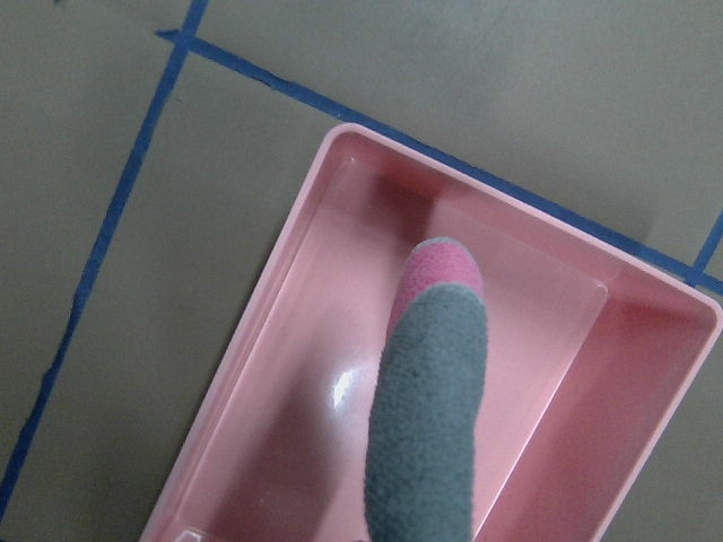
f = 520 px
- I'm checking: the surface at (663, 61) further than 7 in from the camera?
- Yes.
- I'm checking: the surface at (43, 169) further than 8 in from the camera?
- Yes.
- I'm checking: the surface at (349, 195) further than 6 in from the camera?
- Yes.
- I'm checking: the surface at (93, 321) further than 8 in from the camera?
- Yes.
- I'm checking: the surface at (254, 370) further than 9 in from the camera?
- Yes.
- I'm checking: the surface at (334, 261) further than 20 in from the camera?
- No.
